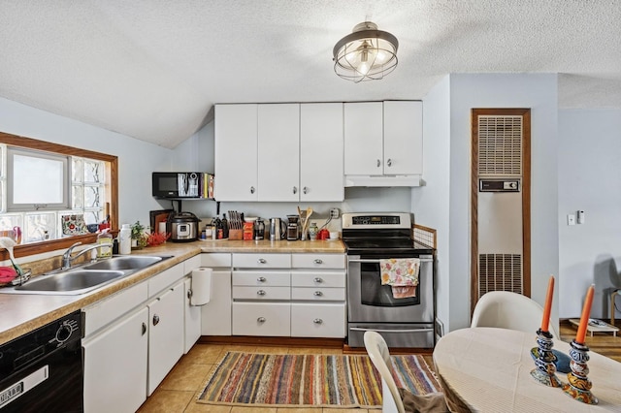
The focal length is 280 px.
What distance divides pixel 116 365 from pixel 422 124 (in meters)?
2.98

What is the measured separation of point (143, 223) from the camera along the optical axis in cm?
278

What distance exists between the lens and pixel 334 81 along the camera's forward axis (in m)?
2.37

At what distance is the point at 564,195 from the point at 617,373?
262 cm

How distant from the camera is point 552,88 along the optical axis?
216cm

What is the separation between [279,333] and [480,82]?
265cm

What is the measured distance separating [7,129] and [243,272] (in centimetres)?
181

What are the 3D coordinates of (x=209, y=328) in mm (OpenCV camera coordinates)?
(-925, 1111, 2572)

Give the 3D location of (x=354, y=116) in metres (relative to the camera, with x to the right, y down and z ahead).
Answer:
(0.44, -0.90, 2.84)

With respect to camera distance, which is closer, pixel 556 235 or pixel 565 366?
pixel 565 366

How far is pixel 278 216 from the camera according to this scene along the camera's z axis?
3.22 metres

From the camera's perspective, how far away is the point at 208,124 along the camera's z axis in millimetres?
3252

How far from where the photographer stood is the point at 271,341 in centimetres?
257

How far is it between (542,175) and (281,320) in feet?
7.92

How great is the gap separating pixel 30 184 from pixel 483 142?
125 inches

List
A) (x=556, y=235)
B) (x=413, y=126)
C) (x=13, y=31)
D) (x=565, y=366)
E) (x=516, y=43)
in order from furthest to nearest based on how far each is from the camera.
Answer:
1. (x=413, y=126)
2. (x=556, y=235)
3. (x=516, y=43)
4. (x=13, y=31)
5. (x=565, y=366)

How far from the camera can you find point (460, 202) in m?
2.18

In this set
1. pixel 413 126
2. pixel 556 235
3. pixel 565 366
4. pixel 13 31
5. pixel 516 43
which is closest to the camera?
pixel 565 366

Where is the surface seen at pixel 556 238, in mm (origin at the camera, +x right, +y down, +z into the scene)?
(1872, 240, 2146)

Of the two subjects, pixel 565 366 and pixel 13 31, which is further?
pixel 13 31

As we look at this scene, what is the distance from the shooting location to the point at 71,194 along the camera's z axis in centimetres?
211

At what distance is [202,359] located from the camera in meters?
2.37

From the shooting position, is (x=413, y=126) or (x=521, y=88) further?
(x=413, y=126)
